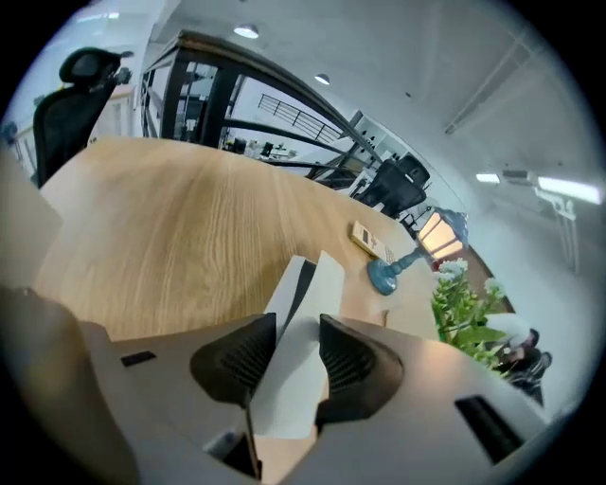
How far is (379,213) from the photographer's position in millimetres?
541

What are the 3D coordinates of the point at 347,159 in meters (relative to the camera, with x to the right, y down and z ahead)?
(0.511, -0.910, 1.377)

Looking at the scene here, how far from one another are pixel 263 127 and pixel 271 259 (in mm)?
625

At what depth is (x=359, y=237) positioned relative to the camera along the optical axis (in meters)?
0.29

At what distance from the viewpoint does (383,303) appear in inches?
9.29

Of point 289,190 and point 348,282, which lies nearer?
point 348,282

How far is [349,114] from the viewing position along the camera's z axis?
4051 millimetres

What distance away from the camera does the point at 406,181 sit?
101.8cm

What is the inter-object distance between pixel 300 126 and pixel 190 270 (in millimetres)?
6948

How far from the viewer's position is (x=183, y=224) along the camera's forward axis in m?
0.15

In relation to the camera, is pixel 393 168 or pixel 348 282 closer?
pixel 348 282

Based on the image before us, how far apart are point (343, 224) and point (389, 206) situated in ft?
4.17

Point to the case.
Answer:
(315, 284)

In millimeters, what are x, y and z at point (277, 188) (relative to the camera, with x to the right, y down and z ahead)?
(-48, -118, 290)

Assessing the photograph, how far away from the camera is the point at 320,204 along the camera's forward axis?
336 mm

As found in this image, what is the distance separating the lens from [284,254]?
7.88 inches

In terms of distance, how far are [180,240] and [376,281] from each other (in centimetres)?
31.4

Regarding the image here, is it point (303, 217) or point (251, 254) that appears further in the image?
point (303, 217)
